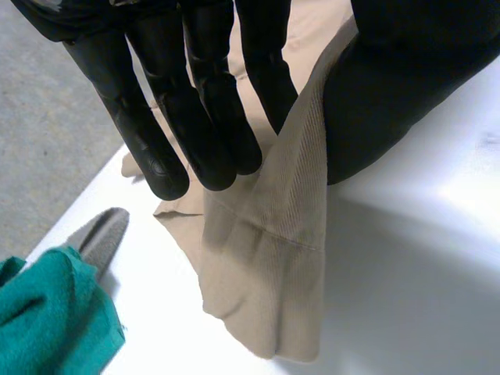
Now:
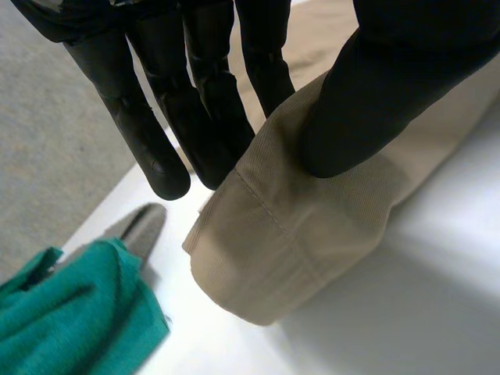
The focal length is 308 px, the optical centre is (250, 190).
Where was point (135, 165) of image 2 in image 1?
[104, 168]
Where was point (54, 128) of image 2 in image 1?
[13, 132]
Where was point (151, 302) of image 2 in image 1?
[109, 311]
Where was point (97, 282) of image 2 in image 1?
[48, 293]
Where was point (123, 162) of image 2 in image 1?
[91, 165]
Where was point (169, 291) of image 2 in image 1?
[127, 299]
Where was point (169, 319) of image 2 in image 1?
[124, 328]
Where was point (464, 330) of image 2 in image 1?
[396, 328]
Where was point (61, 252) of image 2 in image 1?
[24, 262]
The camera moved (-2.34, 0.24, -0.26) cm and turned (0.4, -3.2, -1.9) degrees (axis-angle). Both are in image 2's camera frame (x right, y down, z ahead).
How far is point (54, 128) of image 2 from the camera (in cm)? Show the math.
Same point in image 1: (13, 132)
Lens distortion: small
Corrected for the turn = (13, 132) rotated by (-0.4, 3.2, 1.9) degrees = (41, 129)
Parallax in x = 41 - 54 = -13 px
Pixels from centre = 41 - 250 = -209 px
Depth = (focal length * move right - pixels from centre * move ahead) / parallax = (308 * (-2.34) - (-209) * (-0.26)) / (-13) = (-720.72 - 54.34) / (-13) = -775.06 / (-13) = 59.6 cm
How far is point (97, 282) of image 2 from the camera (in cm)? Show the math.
Same point in image 1: (48, 293)
Lens distortion: small
Corrected for the turn = (48, 293) rotated by (-0.4, 3.2, 1.9) degrees = (68, 286)
Parallax in x = 68 - 97 = -29 px
Pixels from centre = 68 - 250 = -182 px
Depth = (focal length * move right - pixels from centre * move ahead) / parallax = (308 * (-2.34) - (-182) * (-0.26)) / (-29) = (-720.72 - 47.32) / (-29) = -768.04 / (-29) = 26.5 cm
